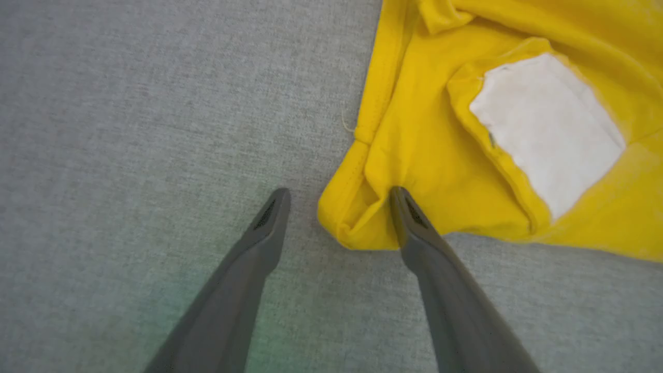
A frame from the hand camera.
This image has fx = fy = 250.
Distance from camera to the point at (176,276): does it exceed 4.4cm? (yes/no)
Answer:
Yes.
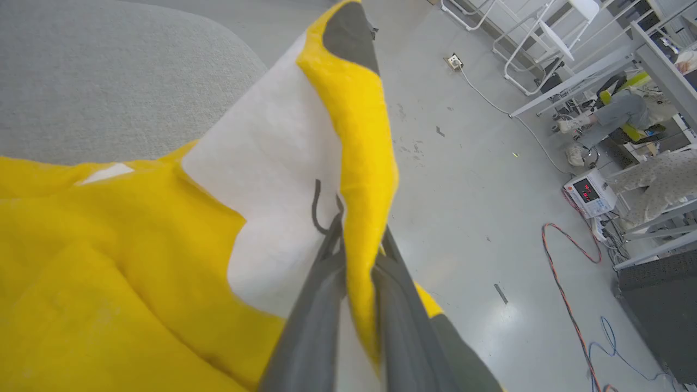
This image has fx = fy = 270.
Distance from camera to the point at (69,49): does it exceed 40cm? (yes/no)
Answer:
No.
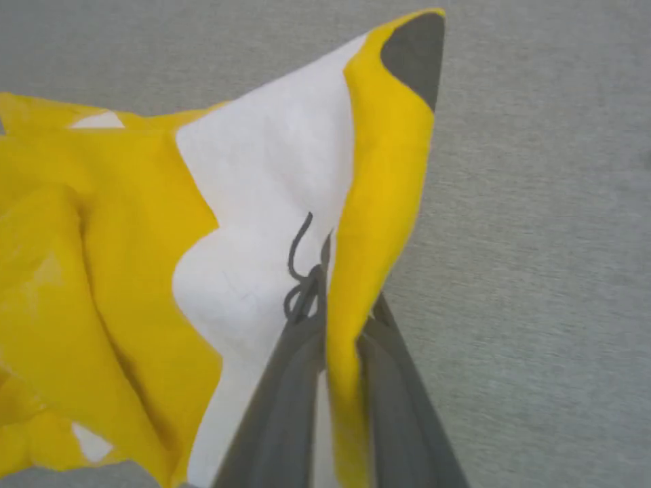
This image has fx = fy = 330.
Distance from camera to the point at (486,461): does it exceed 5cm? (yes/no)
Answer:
Yes.
